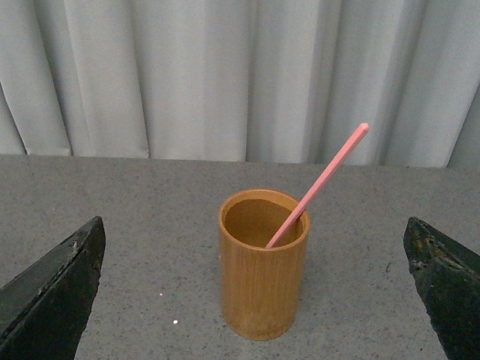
**How far is the holder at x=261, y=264 from the end effector fingertips?**
About 219 mm

